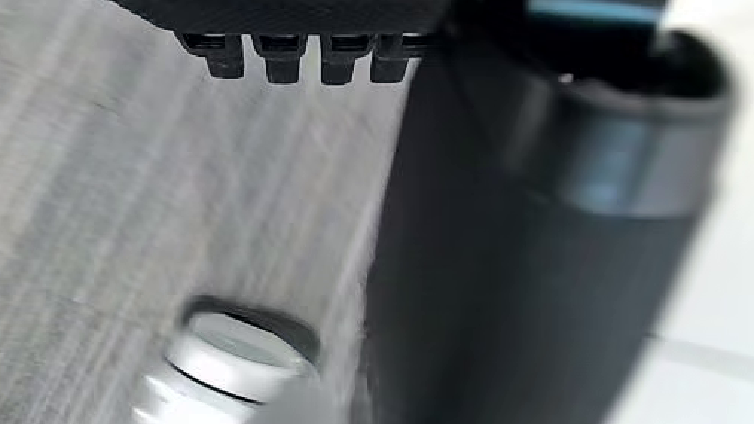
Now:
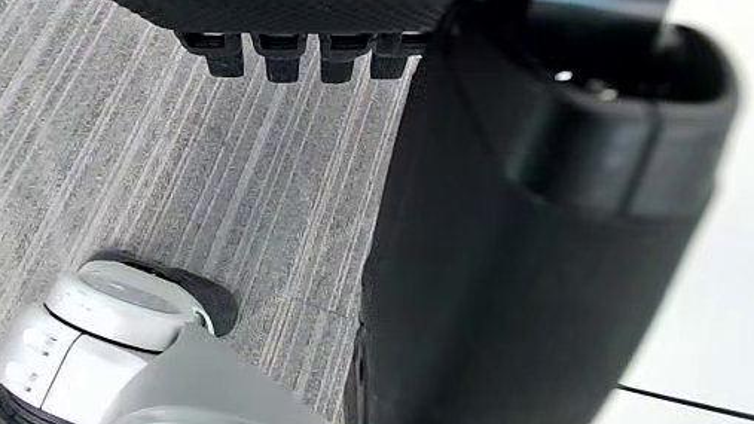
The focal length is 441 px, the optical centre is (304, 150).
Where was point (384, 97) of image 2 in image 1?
hidden
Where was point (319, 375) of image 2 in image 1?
hidden
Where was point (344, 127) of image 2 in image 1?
hidden
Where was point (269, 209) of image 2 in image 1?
hidden
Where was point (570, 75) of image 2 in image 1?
on the gripper
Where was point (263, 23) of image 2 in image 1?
on the gripper
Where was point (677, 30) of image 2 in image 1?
on the gripper
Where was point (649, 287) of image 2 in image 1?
on the gripper
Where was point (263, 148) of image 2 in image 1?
hidden
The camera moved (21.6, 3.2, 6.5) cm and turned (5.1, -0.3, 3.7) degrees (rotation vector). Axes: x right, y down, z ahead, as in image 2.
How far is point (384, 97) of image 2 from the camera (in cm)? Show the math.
Same point in image 1: hidden, so can't triangulate
Depth by eye: about 69.3 cm
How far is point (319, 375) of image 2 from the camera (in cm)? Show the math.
Same point in image 1: hidden, so can't triangulate
Depth by eye: about 57.8 cm
